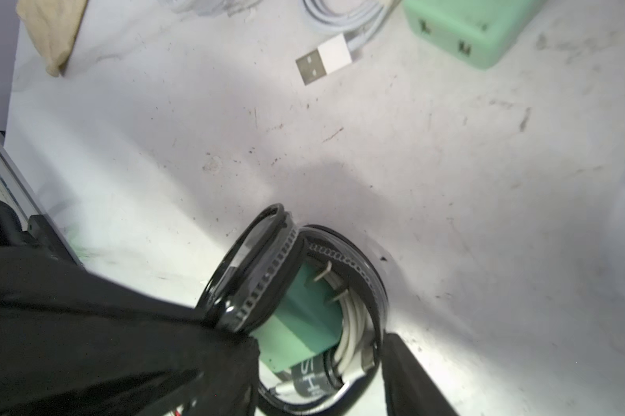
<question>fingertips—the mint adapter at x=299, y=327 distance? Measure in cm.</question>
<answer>2 cm</answer>
